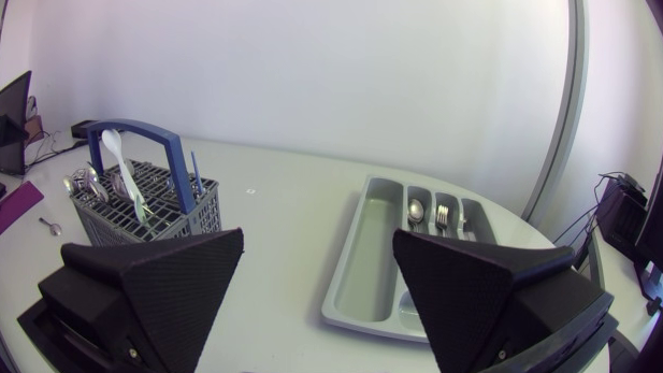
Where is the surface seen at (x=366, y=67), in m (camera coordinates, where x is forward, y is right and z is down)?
(0.633, 0.104, -0.338)

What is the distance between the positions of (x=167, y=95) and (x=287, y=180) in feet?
1.98

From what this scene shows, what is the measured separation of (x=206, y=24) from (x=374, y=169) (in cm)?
72.3

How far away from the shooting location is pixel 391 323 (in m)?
0.25

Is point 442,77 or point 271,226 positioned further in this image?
point 442,77

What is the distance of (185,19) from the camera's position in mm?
576

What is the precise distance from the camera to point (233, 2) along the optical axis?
553mm

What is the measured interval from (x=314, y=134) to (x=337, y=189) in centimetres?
24.0

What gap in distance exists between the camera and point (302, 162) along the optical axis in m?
0.70

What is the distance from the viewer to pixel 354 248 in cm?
38.5

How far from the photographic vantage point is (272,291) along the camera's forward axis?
0.31 metres

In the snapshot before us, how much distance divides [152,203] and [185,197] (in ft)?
0.19

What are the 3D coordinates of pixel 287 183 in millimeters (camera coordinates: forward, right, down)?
(580, -105, -7)

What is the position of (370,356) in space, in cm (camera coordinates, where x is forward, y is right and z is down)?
(23.6, 4.8, 20.2)

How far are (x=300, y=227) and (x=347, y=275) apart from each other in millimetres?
138

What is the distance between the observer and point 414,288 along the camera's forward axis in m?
0.09

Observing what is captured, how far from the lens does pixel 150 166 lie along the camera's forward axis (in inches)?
12.53

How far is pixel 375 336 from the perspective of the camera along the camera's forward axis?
262 mm

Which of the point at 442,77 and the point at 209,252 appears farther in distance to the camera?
the point at 442,77

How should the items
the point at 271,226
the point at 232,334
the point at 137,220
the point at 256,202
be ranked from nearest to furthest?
the point at 137,220 < the point at 232,334 < the point at 271,226 < the point at 256,202

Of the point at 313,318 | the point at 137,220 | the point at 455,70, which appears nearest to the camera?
the point at 137,220

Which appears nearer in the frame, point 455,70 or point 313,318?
point 313,318

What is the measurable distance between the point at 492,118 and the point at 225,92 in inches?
34.71
